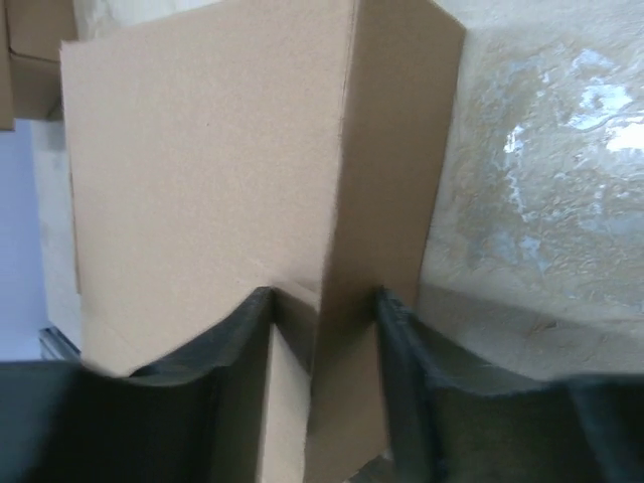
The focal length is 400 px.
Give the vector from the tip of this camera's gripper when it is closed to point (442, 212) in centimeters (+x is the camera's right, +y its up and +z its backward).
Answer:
(4.7, 3.2, -1.2)

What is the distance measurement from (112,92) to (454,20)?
179 mm

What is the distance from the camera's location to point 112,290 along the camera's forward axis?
0.253 meters

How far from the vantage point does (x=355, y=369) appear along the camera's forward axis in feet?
0.489

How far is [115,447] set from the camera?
0.040m

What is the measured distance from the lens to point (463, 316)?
0.524ft

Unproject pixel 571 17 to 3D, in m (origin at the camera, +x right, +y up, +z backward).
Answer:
(0.077, 0.073, -0.125)

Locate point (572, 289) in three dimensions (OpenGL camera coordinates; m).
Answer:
(0.082, -0.014, -0.132)

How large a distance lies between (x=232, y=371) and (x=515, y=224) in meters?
0.115

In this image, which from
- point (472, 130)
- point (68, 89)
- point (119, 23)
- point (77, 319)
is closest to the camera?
point (472, 130)

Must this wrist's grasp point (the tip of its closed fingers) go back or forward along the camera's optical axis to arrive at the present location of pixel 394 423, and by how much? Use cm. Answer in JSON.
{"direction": "back", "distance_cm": 5.2}

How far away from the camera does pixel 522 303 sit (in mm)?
144

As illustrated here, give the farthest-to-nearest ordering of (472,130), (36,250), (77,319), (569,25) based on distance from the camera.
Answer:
(36,250) > (77,319) > (472,130) > (569,25)

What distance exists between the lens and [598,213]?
0.125 meters

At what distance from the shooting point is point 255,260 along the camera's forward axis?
0.145 metres

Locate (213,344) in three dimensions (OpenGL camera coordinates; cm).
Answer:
(-2.6, -2.2, -8.9)

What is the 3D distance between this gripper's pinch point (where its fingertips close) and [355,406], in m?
0.047

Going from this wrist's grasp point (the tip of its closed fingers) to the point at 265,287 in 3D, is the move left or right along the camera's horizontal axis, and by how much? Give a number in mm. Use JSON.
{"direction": "left", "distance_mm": 21}

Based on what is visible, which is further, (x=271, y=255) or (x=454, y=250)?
(x=454, y=250)

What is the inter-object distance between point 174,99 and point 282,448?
15.0 cm

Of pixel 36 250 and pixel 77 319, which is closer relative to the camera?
pixel 77 319

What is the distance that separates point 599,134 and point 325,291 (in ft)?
0.325

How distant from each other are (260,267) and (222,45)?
8.1 centimetres

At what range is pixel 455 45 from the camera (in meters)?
0.144

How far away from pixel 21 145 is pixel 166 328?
24.55 inches

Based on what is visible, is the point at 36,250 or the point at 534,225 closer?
the point at 534,225

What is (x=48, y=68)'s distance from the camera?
41.8cm
